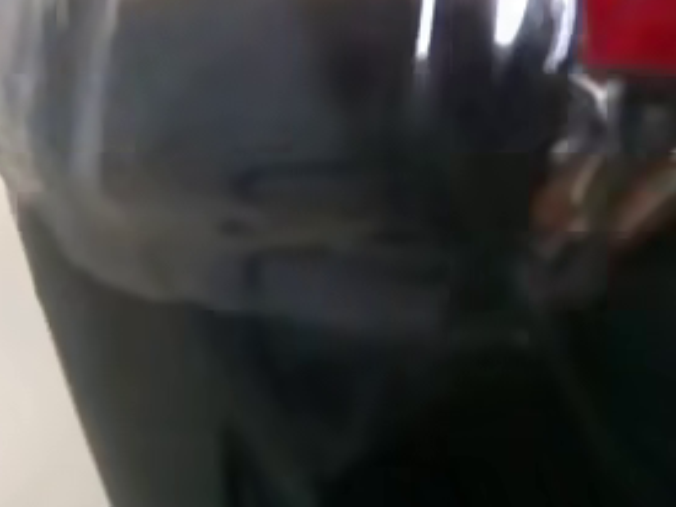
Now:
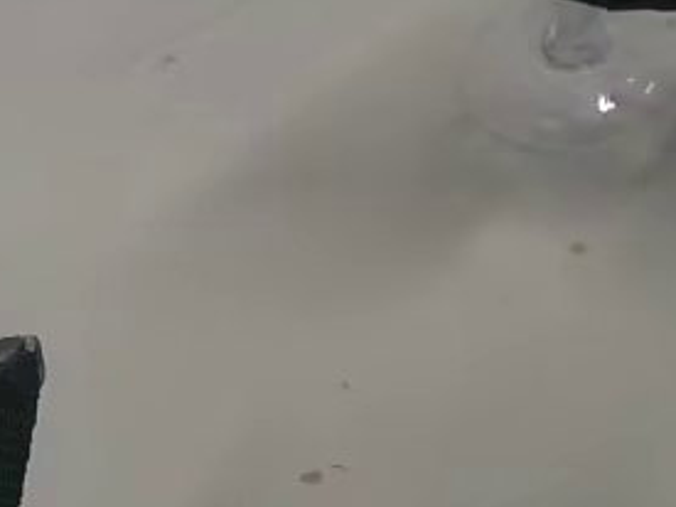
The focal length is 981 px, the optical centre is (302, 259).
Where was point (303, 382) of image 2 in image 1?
out of view
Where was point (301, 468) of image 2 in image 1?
out of view
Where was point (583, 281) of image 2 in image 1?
out of view
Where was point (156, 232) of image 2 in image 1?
out of view
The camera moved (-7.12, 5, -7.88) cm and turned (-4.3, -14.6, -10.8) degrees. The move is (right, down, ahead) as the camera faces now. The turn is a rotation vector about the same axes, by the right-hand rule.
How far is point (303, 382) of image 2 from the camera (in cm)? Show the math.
Match in image 1: out of view, so can't triangulate
Estimated depth ≈ 23.6 cm
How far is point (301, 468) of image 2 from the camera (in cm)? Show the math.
Match in image 1: out of view, so can't triangulate
Estimated depth ≈ 21.5 cm
